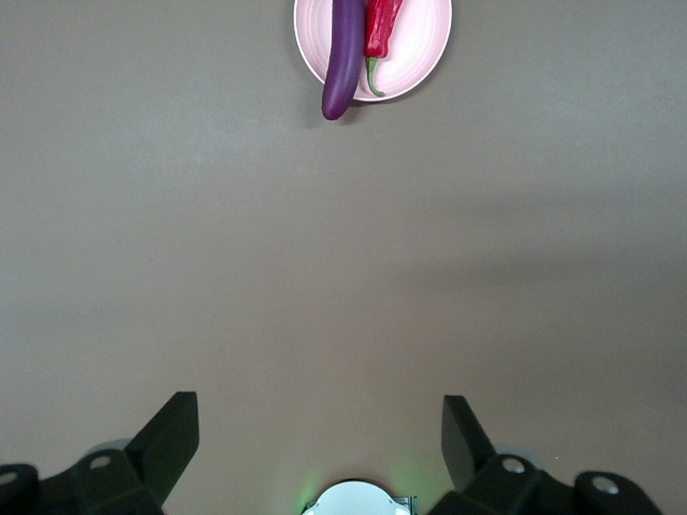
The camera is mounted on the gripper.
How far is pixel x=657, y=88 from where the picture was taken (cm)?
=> Around 55.0 centimeters.
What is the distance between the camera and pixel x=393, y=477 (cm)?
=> Around 71.0 centimeters.
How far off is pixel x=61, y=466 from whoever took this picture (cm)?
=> Around 72.8 centimeters.
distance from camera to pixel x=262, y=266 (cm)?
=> Around 62.8 centimeters.
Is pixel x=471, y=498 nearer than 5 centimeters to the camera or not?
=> No.
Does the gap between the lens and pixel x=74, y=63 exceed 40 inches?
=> No.
